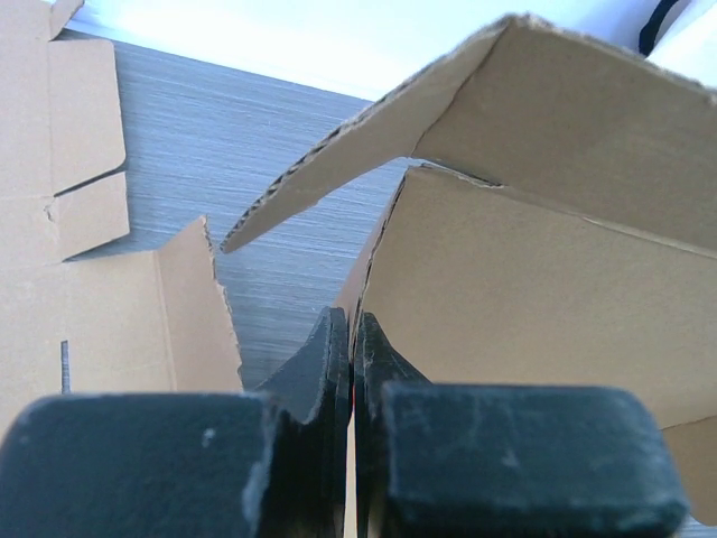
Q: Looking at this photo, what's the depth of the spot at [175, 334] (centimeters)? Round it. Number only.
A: 31
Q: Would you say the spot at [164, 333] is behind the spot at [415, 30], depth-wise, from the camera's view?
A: No.
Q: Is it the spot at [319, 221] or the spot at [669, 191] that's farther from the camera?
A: spot at [319, 221]
